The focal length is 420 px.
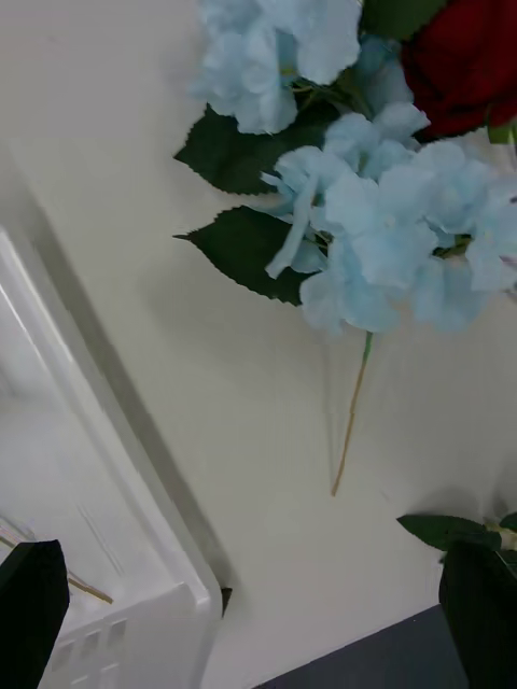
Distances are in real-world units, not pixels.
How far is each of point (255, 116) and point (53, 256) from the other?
18.2cm

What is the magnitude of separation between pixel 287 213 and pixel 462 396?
0.216 metres

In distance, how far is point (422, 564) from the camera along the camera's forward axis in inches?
15.60

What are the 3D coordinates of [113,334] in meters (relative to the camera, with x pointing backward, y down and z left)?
(-0.333, -0.008, 0.112)

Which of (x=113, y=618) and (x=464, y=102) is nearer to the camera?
(x=464, y=102)

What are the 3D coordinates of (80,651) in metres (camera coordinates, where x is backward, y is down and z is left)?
(-0.354, 0.261, 0.149)

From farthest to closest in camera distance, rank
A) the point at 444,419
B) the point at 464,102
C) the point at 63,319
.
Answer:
the point at 444,419, the point at 63,319, the point at 464,102

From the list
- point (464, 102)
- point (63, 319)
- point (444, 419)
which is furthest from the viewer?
point (444, 419)

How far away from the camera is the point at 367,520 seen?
38.2cm

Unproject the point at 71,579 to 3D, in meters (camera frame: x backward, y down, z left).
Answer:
(-0.368, 0.207, 0.162)

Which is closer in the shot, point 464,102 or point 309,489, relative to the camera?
point 464,102

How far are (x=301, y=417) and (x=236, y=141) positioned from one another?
8.60 inches

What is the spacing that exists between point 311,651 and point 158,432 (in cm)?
27.3

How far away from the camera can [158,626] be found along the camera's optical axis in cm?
34.3

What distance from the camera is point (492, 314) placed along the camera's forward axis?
347mm

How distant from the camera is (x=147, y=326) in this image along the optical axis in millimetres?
333

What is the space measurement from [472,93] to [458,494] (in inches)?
12.64

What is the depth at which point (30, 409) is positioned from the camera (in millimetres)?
334

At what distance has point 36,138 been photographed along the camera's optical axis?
0.984ft

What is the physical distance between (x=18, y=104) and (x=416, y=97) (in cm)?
27.2

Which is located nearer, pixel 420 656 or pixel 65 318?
pixel 65 318

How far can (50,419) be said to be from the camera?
1.106ft

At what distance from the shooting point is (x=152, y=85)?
0.975ft
